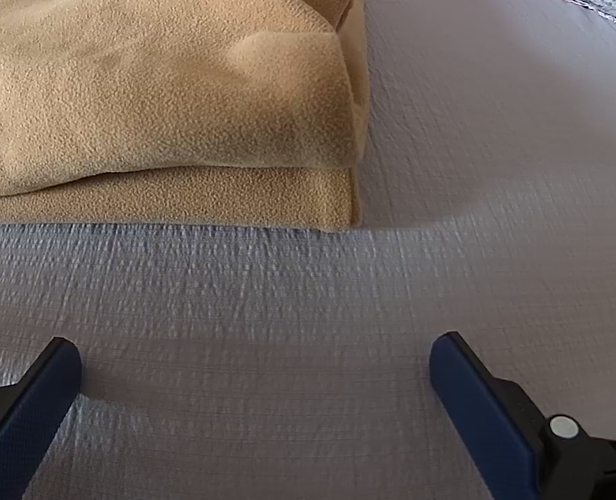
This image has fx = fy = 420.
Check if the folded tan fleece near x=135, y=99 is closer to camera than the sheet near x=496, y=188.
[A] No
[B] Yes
[B] Yes
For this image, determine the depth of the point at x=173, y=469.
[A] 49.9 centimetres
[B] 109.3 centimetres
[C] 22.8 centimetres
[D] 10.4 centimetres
[D] 10.4 centimetres
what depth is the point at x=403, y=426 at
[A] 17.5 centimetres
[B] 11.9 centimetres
[B] 11.9 centimetres
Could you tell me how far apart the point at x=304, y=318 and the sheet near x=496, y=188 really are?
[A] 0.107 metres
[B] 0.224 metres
[A] 0.107 metres
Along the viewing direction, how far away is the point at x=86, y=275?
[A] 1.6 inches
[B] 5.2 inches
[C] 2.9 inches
[B] 5.2 inches
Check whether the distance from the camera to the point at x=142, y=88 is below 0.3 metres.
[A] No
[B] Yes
[B] Yes
